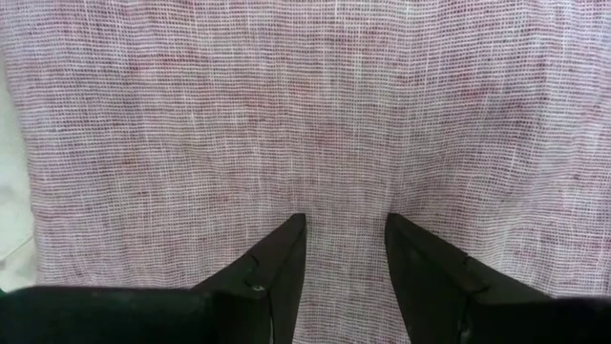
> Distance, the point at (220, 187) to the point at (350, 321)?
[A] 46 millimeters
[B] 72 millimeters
B
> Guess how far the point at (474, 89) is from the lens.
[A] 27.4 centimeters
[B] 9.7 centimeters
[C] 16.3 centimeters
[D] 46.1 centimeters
B
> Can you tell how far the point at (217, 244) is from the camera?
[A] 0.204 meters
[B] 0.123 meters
B
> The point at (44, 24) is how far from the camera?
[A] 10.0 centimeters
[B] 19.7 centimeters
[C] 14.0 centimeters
A
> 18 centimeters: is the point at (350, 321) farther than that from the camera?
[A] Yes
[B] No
B
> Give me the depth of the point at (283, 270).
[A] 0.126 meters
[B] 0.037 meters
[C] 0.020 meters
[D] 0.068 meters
D
